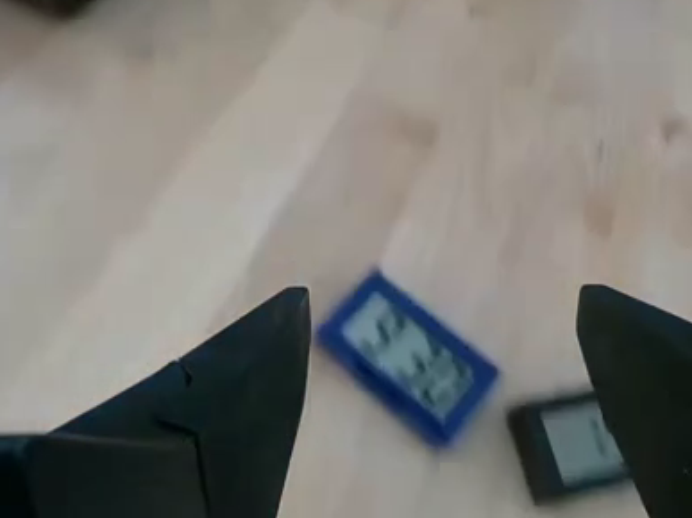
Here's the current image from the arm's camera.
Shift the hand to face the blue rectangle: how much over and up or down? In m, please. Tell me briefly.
Go 0.003 meters left and 0.070 meters down.
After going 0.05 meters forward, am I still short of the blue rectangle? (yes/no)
Yes.
